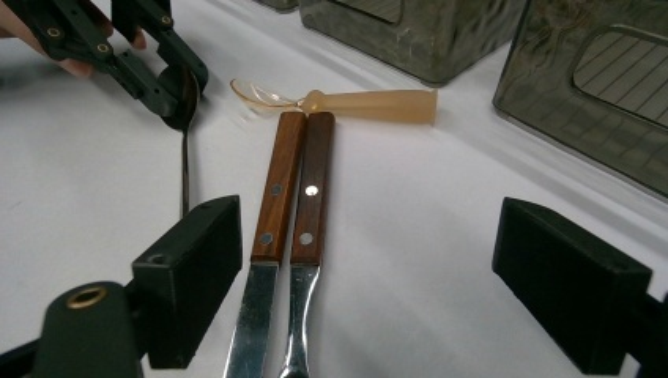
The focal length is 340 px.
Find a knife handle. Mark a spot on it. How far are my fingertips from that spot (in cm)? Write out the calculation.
Where the fingertips would meet: pixel (360, 209), depth ≈ 11.2 cm
Knife handle: pixel (284, 166), depth ≈ 17.7 cm
Forward = object depth - fingertip depth = 17.7 - 11.2 = 6.5 cm
Right of the fingertips ≈ -3.4 cm
Down from the fingertips ≈ -1.8 cm
Distance = √(forward² + right² + down²) = √(6.5² + (-3.4)² + (-1.8)²) = 7.6 cm
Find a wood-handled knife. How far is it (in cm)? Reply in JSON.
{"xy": [274, 194], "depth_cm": 16.5}
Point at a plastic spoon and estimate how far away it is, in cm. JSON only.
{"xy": [407, 106], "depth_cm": 19.5}
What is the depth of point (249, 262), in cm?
15.3
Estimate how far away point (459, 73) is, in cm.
22.8
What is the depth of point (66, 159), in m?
0.213
